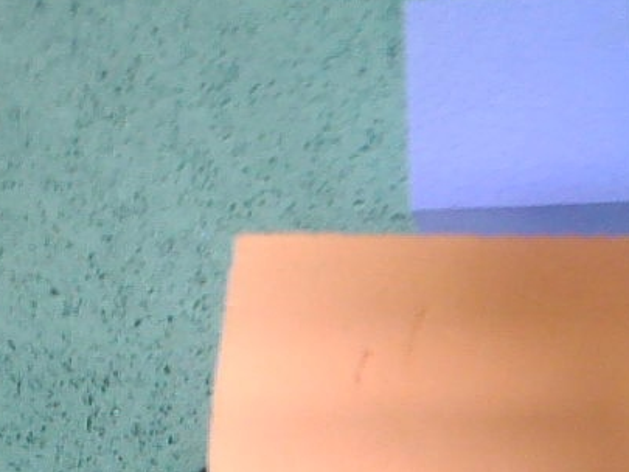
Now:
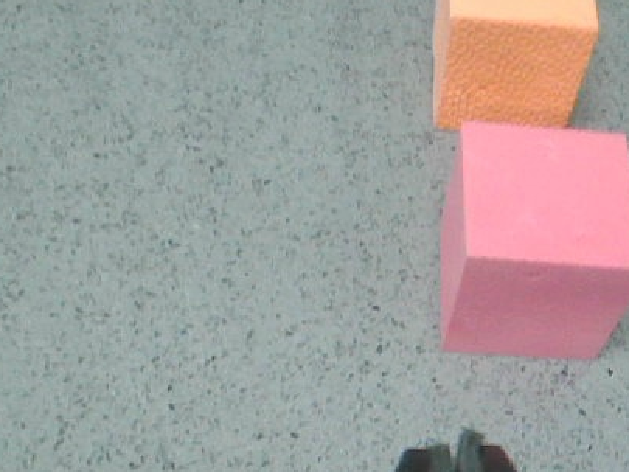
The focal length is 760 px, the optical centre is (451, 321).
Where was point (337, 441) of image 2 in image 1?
out of view
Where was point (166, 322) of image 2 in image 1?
out of view
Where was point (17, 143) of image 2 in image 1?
out of view
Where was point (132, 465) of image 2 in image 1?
out of view
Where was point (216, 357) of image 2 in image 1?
out of view
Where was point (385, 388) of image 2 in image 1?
out of view
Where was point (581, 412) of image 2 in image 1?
out of view
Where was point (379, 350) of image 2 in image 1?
out of view
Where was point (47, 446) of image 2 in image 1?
out of view
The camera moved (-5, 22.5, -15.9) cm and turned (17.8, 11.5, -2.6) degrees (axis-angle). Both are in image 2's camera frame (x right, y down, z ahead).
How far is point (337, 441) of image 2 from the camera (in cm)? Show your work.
In image 1: out of view, so can't triangulate
Depth ≈ 25.8 cm
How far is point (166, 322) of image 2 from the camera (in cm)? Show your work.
In image 1: out of view, so can't triangulate
Depth ≈ 27.4 cm
